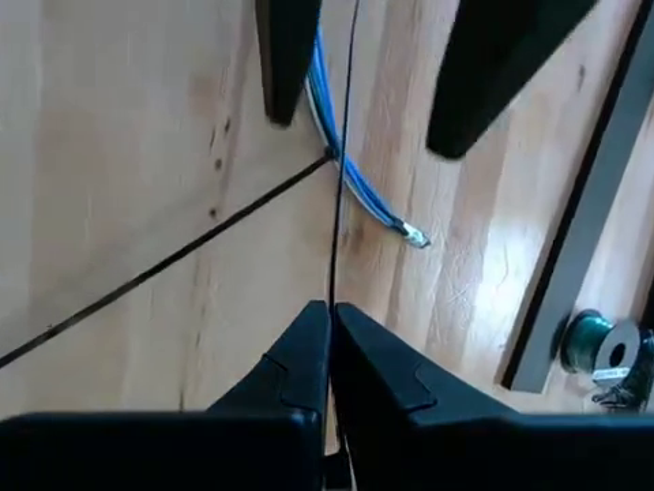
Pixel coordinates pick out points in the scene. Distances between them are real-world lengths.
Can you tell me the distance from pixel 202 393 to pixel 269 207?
0.378ft

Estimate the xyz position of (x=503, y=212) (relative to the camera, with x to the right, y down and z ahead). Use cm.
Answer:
(13.7, -2.6, 35.6)

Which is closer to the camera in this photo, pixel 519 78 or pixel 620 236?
pixel 519 78

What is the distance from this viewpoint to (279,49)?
7.1 cm

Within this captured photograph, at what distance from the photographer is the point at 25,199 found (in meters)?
0.187

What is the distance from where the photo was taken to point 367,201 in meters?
0.283

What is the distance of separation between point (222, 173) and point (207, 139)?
19 millimetres

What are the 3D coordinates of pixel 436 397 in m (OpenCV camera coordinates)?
(0.015, 0.021, 0.063)

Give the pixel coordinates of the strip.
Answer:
[331,295]

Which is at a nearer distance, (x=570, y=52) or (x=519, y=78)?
(x=519, y=78)

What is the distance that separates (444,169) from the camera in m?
0.314

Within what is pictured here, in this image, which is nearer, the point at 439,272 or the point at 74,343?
the point at 74,343

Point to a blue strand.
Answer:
(363, 191)

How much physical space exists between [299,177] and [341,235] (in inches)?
1.88

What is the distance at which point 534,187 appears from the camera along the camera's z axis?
36.8 centimetres

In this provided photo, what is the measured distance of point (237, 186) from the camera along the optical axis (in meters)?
0.238

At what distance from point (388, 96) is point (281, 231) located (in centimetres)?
10.8

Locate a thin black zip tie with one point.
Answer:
(335, 205)

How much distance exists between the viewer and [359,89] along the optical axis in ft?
0.870

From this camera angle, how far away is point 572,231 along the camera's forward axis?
398 millimetres

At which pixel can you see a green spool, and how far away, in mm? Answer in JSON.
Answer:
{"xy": [593, 338], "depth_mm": 426}
